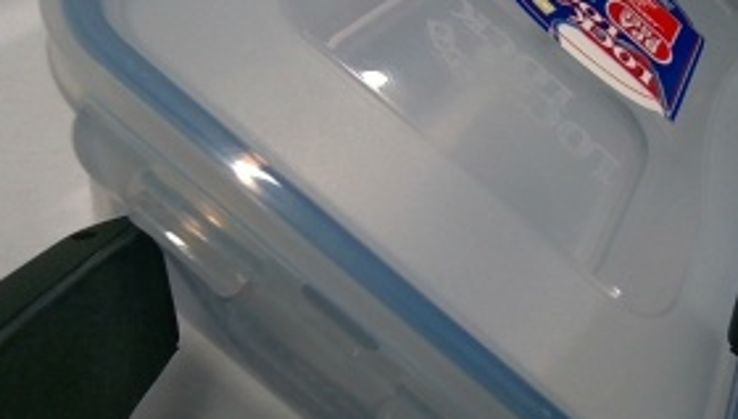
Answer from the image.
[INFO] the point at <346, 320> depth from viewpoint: 8 cm
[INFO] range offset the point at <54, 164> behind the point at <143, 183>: 5 cm
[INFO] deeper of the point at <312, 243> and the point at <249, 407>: the point at <249, 407>
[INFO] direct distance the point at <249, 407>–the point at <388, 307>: 6 cm
